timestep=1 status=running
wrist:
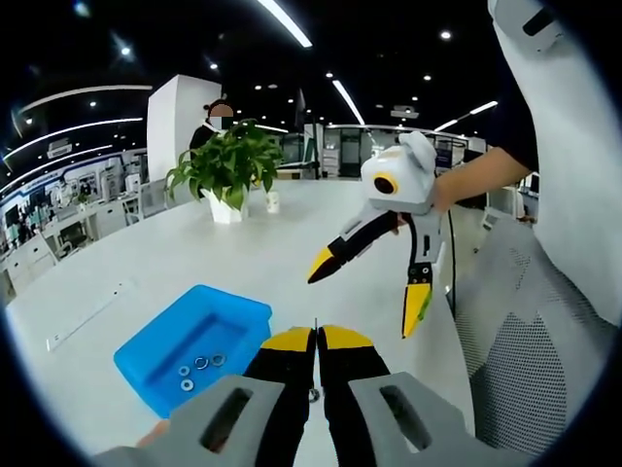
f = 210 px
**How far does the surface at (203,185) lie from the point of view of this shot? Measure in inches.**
20.4 in

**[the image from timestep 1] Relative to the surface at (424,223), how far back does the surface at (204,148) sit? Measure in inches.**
15.0 in

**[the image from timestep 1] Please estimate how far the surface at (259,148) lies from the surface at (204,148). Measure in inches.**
7.9 in

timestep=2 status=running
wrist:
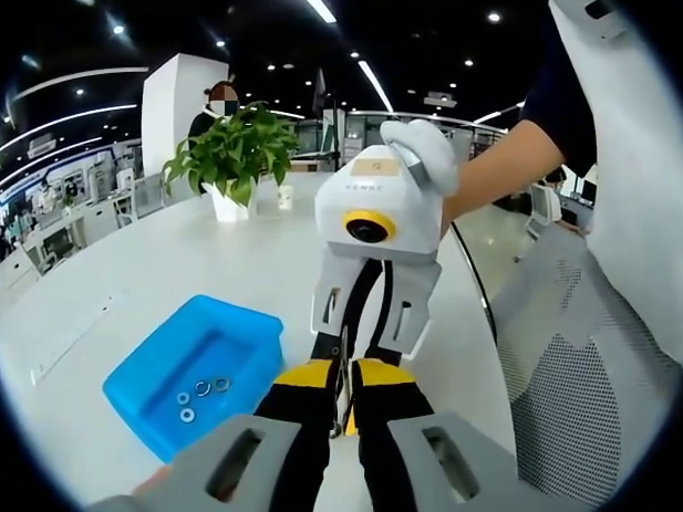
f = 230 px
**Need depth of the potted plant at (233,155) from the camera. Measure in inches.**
18.1 in

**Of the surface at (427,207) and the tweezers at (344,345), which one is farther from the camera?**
the tweezers at (344,345)

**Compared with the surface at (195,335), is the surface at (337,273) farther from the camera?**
nope

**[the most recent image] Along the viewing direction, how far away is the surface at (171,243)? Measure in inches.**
19.6 in

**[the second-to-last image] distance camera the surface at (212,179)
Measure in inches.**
20.6 in

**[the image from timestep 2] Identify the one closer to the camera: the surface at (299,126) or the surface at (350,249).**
the surface at (350,249)

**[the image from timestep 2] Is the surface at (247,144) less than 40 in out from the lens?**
yep

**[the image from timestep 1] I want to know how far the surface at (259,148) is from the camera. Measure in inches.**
23.0 in

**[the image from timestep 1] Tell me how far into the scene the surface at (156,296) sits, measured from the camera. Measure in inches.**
11.0 in

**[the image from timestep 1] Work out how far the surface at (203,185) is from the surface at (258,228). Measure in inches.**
8.4 in

